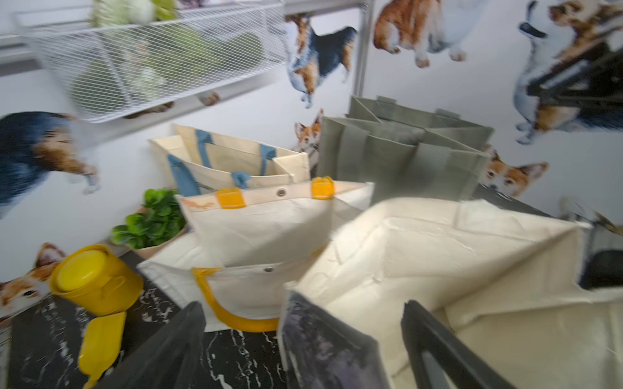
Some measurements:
Could you tell me how far to the left or right the bag at pixel <487, 264> is from the fingers?
right 23.4 centimetres
Measure the sideways offset of the potted plant from the jaws.
left 28.8 centimetres
Approach-axis distance from fingertips to the bag at pixel <487, 264>, please.
~14.6 centimetres
What depth would a depth sensor at the camera report for the potted plant?
~41.2 centimetres
